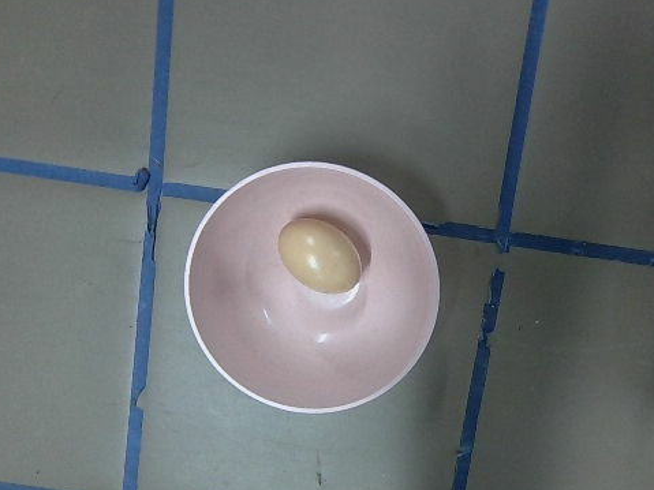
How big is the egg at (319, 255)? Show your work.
Real span ≈ 5.8 cm
Edges: (288, 223), (351, 287)
Apparent span = √((351 − 288)² + (287 − 223)²) = 90 px
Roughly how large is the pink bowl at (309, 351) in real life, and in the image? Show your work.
Real span ≈ 15.0 cm
Edges: (185, 287), (438, 287)
Apparent span = 438 − 185 = 253 px
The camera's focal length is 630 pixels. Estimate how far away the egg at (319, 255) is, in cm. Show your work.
Depth = focal length × real span / apparent span = 630 × 5.8 / 90 = 40.6 cm
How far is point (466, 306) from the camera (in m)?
0.434
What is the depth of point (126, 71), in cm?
41.2
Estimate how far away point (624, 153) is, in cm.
41.6
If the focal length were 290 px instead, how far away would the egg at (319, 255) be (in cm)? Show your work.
Depth = focal length × real span / apparent span = 290 × 5.8 / 90 = 18.7 cm
